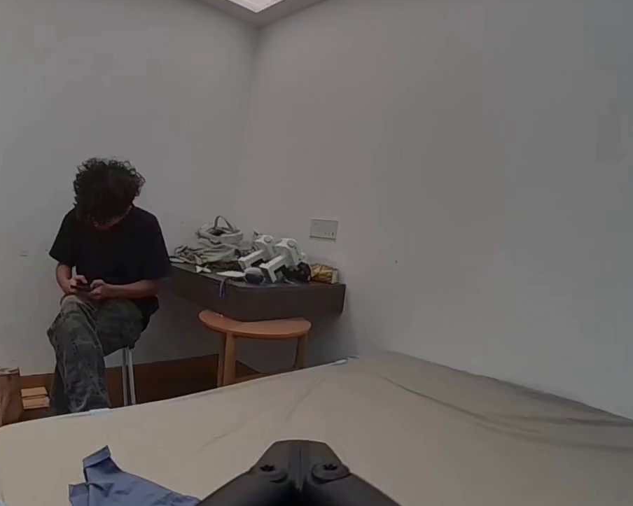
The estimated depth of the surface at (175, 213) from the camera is two hundred nineteen centimetres.
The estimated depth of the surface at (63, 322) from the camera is one hundred seventeen centimetres.
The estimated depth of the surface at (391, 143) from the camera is one hundred seventy-four centimetres.
